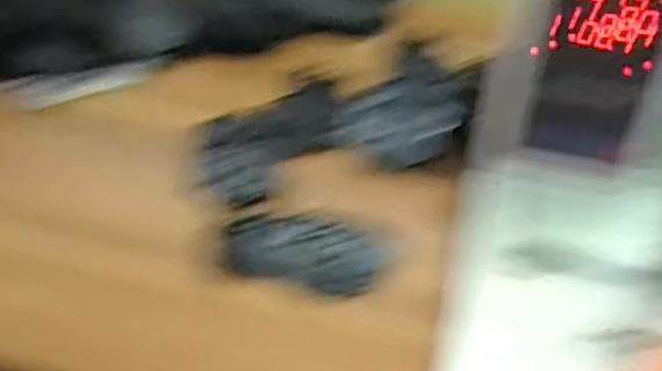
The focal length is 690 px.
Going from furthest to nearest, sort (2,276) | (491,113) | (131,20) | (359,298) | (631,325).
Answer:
(131,20) > (2,276) > (491,113) > (359,298) > (631,325)

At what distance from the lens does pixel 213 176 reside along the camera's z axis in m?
0.502

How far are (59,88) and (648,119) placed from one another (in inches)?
17.65

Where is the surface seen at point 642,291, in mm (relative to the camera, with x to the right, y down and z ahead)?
(178, 61, 394)

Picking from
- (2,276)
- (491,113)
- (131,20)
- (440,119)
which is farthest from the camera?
(131,20)

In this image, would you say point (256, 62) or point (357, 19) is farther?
point (357, 19)

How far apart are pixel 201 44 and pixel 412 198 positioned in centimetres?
26.3

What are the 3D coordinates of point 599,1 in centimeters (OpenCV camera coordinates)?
(16.5, -11.3, 42.3)

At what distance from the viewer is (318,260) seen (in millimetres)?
445

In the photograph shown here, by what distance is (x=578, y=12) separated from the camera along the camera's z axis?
430 mm

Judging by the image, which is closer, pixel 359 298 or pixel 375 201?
pixel 359 298

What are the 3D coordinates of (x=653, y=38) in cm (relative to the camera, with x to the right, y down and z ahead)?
(19.9, -9.1, 42.7)

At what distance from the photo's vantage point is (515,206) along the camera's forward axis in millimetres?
448

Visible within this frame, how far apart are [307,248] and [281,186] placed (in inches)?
2.77

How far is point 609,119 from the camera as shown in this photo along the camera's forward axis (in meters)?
0.458

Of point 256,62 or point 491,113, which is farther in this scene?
point 256,62

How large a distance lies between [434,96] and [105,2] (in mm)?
351

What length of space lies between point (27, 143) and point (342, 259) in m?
0.314

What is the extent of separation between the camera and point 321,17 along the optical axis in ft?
2.401

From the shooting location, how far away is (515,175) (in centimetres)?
46.7

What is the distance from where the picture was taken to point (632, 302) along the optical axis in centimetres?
39.0

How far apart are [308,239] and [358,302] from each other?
0.059 meters

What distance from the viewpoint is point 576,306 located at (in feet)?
1.291
